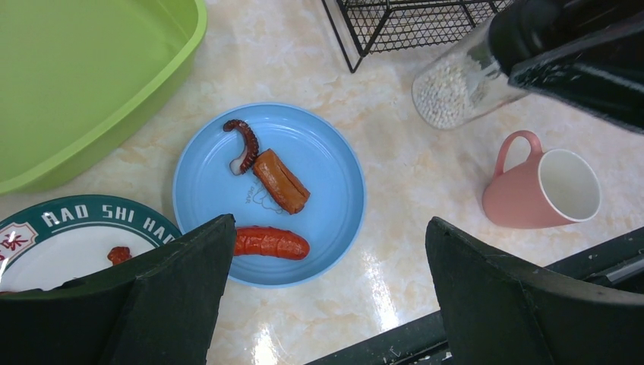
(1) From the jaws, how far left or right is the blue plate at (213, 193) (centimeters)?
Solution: 12.0 cm to the left or so.
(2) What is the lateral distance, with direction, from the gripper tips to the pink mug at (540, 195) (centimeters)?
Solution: Roughly 22.0 cm to the right.
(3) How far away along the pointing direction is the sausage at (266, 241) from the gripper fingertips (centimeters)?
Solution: I'd say 8.2 cm.
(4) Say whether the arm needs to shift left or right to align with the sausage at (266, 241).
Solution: The answer is left.
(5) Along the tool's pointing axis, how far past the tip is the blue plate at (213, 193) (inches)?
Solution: I'd say 5.2 in.
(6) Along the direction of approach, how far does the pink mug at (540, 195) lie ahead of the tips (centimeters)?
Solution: 12.6 cm.
